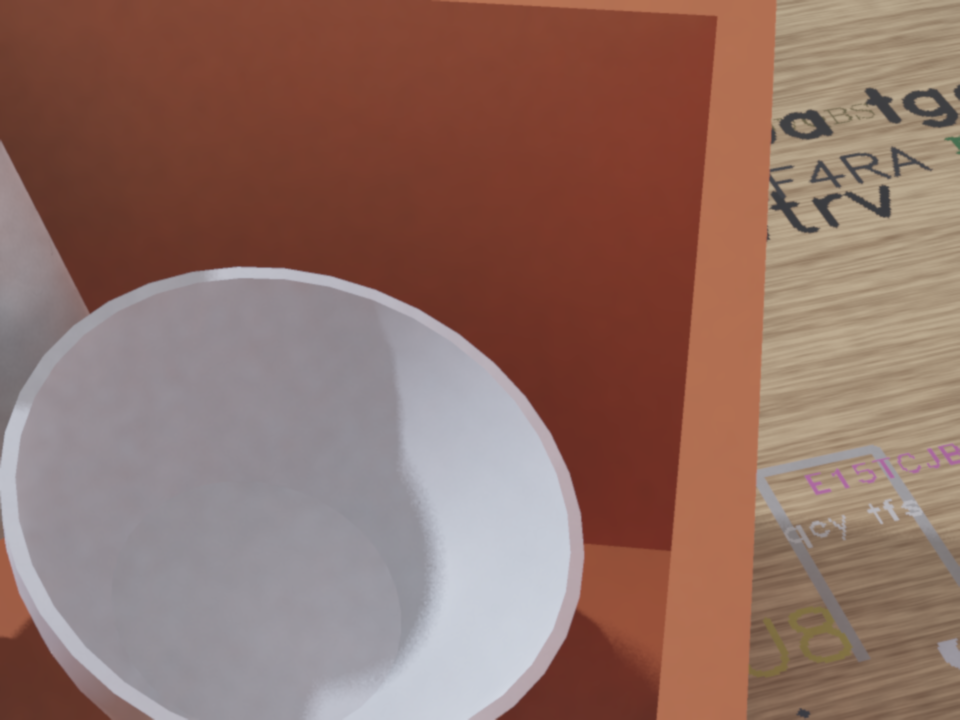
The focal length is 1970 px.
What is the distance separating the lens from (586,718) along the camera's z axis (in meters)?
0.50

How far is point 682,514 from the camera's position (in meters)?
0.31

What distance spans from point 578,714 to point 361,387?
11.1 cm

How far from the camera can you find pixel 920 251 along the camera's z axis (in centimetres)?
64.8

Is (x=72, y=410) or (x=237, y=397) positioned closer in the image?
(x=72, y=410)

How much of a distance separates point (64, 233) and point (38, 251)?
6.8 cm

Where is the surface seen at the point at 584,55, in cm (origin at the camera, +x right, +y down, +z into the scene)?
(2.4, -6.9, 44.4)

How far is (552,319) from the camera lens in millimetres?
494

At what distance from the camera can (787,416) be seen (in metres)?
0.59

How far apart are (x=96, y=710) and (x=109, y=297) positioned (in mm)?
105

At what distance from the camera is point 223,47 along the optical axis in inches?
17.95

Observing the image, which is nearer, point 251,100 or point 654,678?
point 251,100

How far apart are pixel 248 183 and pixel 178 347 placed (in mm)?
66

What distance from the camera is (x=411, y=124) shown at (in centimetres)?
46.2

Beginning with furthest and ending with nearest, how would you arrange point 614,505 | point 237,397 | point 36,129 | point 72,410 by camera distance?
point 614,505 > point 36,129 > point 237,397 > point 72,410

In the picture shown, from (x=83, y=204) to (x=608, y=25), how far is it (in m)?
0.14

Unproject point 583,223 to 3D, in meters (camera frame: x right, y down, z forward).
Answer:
(0.025, -0.033, 0.474)

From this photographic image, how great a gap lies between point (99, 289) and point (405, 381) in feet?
0.35

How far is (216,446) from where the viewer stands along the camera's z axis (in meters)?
0.44

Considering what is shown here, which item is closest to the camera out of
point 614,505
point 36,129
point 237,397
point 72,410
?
point 72,410

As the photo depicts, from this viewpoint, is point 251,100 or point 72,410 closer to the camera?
point 72,410

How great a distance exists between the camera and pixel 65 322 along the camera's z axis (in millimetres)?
439

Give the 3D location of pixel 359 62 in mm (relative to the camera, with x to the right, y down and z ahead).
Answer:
(-28, -68, 453)
